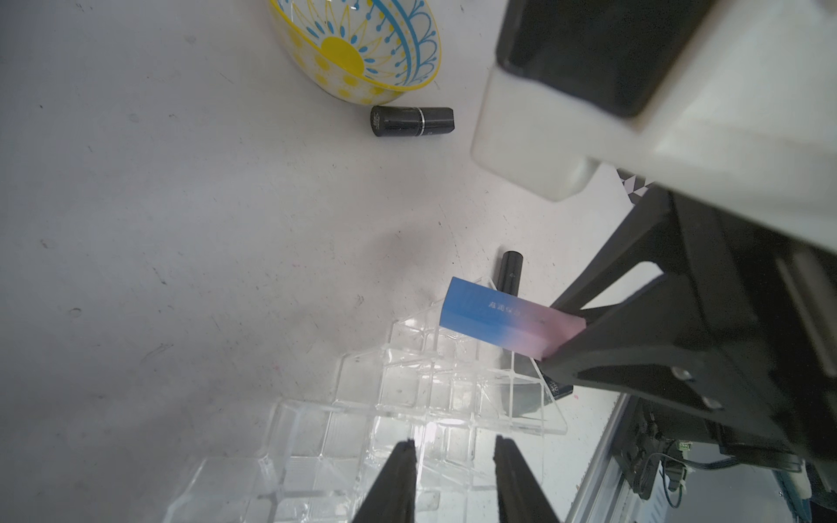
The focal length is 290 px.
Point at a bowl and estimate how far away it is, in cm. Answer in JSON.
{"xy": [364, 46], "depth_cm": 23.4}
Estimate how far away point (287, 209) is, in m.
0.187
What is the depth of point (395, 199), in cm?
23.6
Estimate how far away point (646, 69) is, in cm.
4.9
